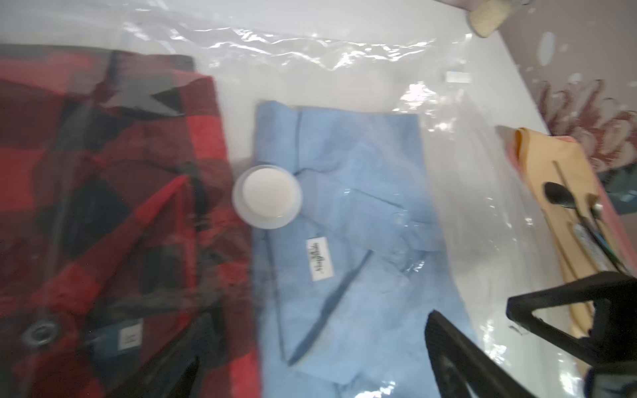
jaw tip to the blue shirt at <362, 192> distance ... 155 mm
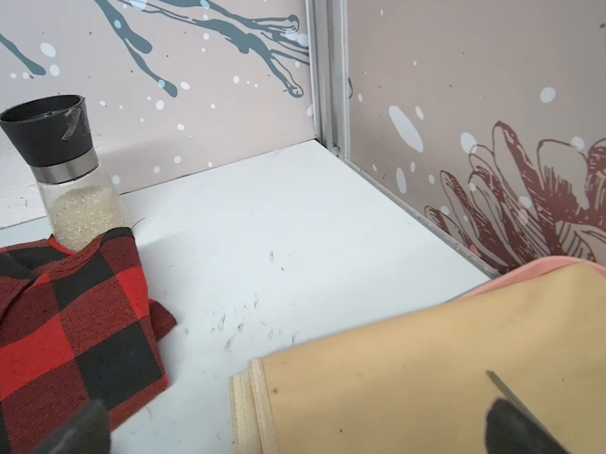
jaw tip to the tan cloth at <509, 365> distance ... 185 mm
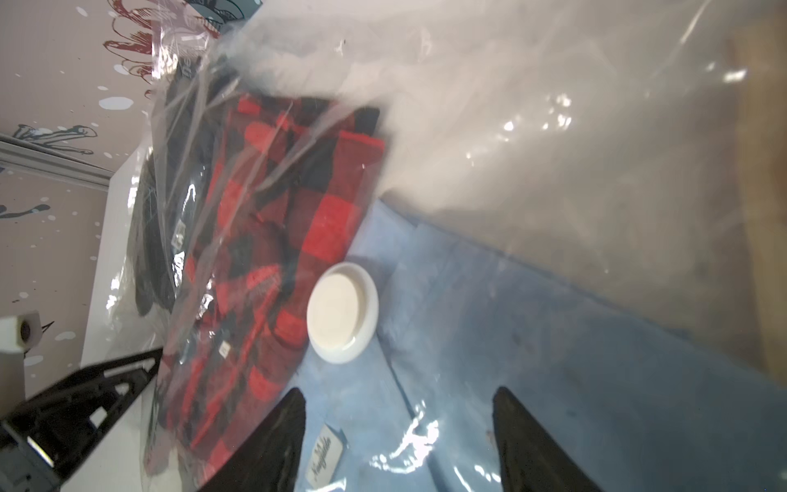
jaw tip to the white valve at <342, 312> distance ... 65 mm
